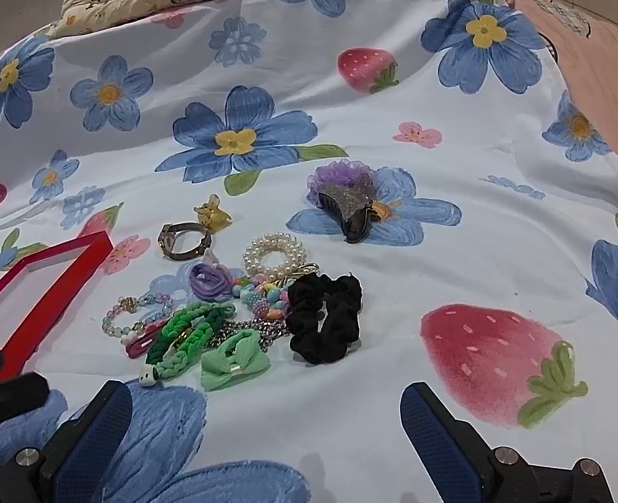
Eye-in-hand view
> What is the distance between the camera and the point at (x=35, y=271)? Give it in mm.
about 401 millimeters
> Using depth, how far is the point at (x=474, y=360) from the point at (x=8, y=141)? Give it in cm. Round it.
about 94 centimeters
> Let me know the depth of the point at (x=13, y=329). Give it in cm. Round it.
about 29 centimeters
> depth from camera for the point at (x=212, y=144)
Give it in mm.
about 594 millimeters
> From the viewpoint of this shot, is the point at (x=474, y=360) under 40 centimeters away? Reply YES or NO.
YES
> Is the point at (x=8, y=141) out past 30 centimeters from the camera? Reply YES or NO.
YES
